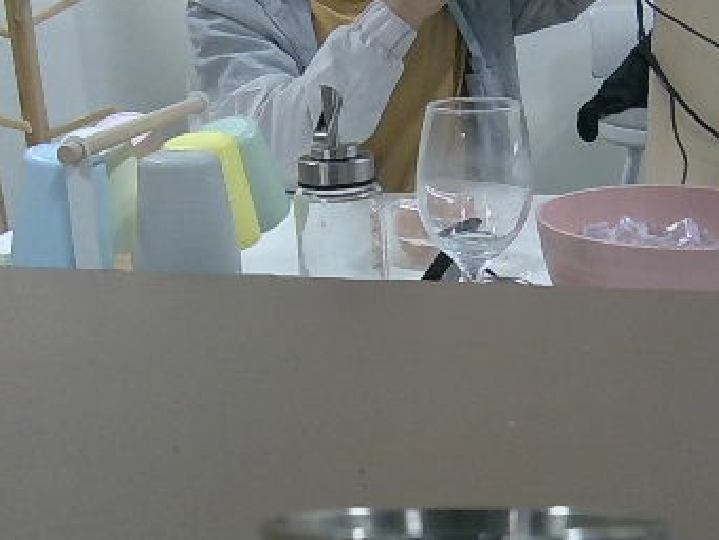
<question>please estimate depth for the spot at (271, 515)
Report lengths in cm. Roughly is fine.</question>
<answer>34 centimetres.</answer>
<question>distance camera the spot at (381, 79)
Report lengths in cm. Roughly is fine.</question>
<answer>120 centimetres.</answer>
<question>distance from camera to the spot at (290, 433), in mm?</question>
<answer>400 millimetres.</answer>
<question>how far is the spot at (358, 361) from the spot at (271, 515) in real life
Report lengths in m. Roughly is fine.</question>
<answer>0.14 metres.</answer>
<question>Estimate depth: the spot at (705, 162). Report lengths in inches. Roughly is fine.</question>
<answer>43 inches.</answer>
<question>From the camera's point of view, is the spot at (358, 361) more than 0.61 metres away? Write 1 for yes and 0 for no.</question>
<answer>0</answer>
